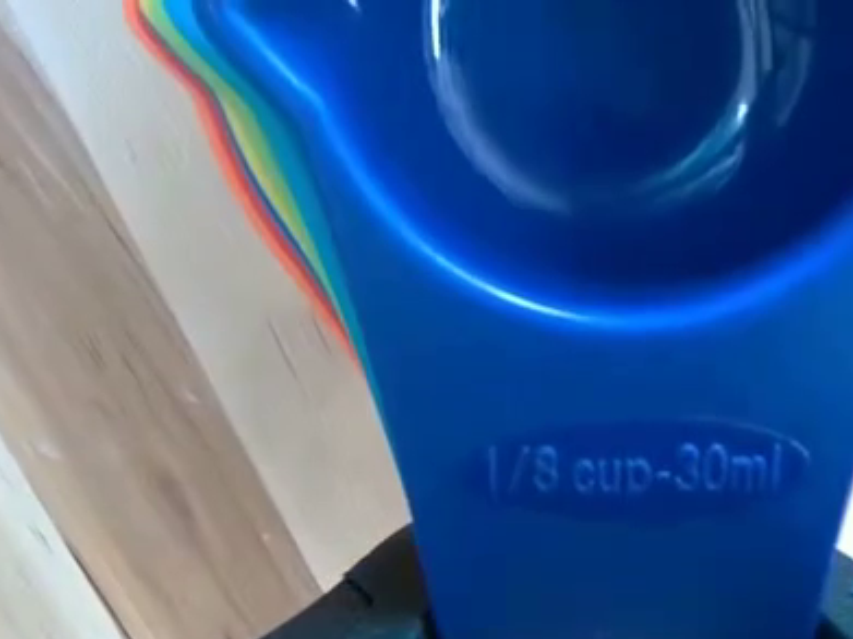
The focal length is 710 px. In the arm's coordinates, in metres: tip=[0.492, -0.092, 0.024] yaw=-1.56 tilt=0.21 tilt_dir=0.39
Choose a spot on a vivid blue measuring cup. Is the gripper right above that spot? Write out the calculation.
Vivid blue measuring cup: pixel (649, 262)
Spot straight below the gripper: (586, 515)
Gap right in the picture ≈ 0.004 m
Gap up in the picture ≈ 0.038 m
Picture right, in the arm's axes = (cos(yaw), sin(yaw)) = (cos(-1.56), sin(-1.56)) = (0.011, -1.000)
Picture up, in the arm's axes = (-sin(yaw), cos(yaw)) = (1.000, 0.011)
Move = gap right · picture right + gap up · picture up = 0.004 · (0.011, -1.000) + 0.038 · (1.000, 0.011) = (0.038, -0.004) m
Goal = tip + move = (0.492, -0.092) + (0.038, -0.004) = (0.530, -0.096) m
Distance to move = √(0.038² + (-0.004)²) = 0.038 m
Lined up (within 0.02 m)? 0.038 ≥ 0.02, so no
